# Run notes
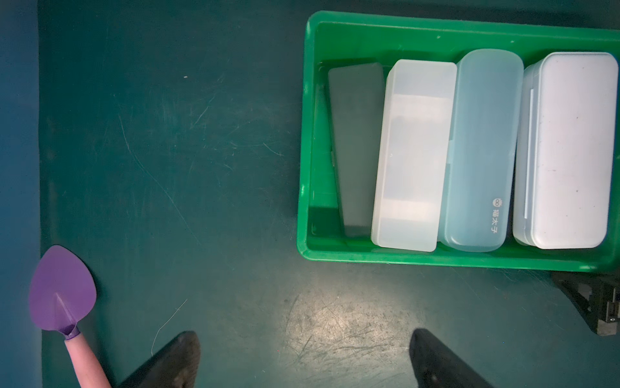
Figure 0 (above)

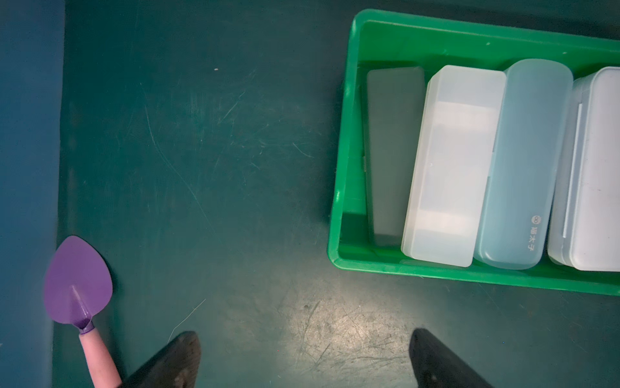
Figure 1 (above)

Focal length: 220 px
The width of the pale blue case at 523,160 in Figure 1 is 7.3 cm.
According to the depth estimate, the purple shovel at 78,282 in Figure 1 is 27.3 cm from the camera.
